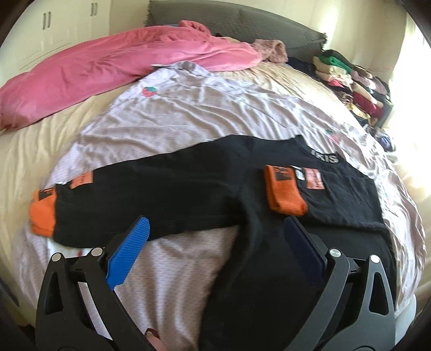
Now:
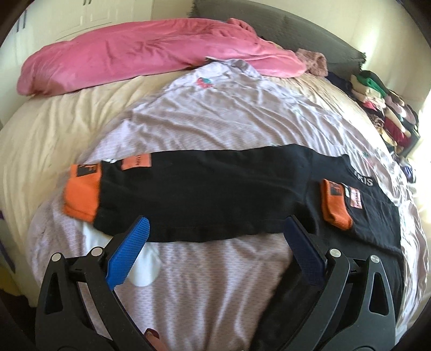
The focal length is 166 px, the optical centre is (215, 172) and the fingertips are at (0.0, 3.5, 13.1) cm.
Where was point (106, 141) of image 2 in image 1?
[59, 165]
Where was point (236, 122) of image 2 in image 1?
[172, 125]
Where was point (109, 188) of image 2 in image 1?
[62, 206]
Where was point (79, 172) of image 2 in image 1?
[40, 196]
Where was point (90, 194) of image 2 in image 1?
[49, 214]
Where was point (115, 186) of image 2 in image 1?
[66, 204]
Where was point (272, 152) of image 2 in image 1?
[204, 147]
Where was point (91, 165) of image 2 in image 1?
[49, 189]
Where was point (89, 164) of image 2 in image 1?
[47, 189]
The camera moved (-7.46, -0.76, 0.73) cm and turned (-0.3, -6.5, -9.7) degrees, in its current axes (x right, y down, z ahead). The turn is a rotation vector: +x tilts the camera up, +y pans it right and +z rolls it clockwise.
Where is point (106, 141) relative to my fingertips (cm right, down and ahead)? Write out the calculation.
Match in image 1: (59, 165)
Lens distortion: too large to triangulate
Depth ~ 21.9 cm
Right of the camera ~ -17.2 cm
Down from the camera ~ -4.9 cm
Offset = (right, down, depth) - fingertips = (-17.2, -4.9, 21.9) - (0.0, 3.5, 13.1) = (-17.2, -8.4, 8.8) cm
Between the fingers? no
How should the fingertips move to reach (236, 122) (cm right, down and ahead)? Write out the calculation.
Match in image 1: (172, 125)
Lens distortion: too large to triangulate
Depth ~ 31.4 cm
Right of the camera ~ 4.2 cm
Down from the camera ~ -9.7 cm
Offset = (right, down, depth) - fingertips = (4.2, -9.7, 31.4) - (0.0, 3.5, 13.1) = (4.2, -13.2, 18.3) cm
Between the fingers? no
